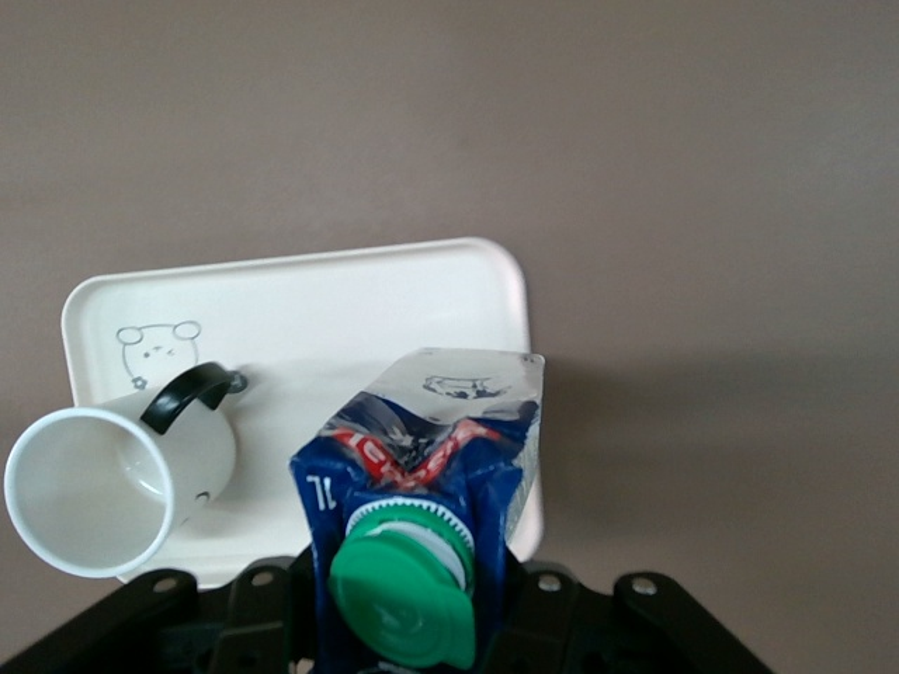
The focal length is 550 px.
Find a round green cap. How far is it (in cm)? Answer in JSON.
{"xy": [401, 582], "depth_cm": 10.4}
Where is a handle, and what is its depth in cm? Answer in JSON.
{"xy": [207, 382], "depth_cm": 31.5}
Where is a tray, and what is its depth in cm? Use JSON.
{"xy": [311, 326], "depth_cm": 36.0}
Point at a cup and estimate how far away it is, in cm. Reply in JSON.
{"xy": [101, 480], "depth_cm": 33.8}
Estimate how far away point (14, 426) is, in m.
0.385
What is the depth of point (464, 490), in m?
0.111
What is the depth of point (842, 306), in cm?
33.8
